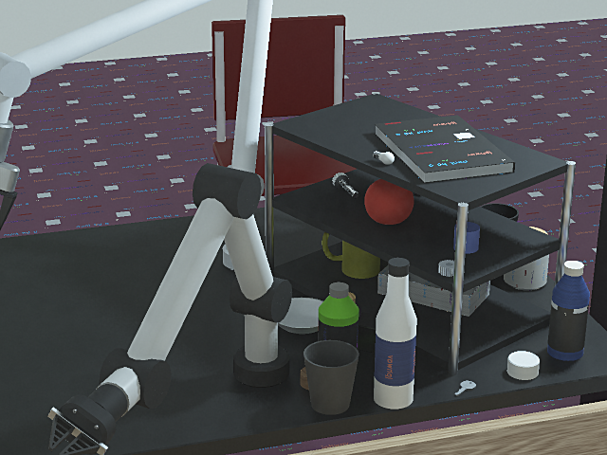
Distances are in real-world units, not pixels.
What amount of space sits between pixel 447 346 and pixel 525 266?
0.887 feet

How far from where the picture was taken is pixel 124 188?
5105 millimetres

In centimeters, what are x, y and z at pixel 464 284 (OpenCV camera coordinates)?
(24.6, 8.8, 205.6)

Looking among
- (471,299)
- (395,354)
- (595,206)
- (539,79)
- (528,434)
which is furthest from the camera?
(539,79)

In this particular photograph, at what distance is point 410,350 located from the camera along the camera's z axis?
198.0cm

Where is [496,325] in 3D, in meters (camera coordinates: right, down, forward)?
(0.320, 0.163, 2.223)

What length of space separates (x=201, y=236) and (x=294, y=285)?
544 millimetres

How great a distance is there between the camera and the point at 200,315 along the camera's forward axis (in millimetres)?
2277

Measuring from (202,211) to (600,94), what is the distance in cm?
457.0

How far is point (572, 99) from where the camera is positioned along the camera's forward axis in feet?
19.915

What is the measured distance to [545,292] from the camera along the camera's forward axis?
2.361m

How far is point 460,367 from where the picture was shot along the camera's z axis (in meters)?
2.120

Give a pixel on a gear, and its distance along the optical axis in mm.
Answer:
(446, 267), 2077 mm

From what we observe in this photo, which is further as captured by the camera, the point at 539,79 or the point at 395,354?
the point at 539,79

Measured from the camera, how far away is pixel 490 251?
2161 mm

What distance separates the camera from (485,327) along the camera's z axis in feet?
7.272

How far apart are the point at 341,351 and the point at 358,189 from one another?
45.1 cm

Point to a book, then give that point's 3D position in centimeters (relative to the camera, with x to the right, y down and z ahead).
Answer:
(443,149), at (22.3, -12.5, 214.3)
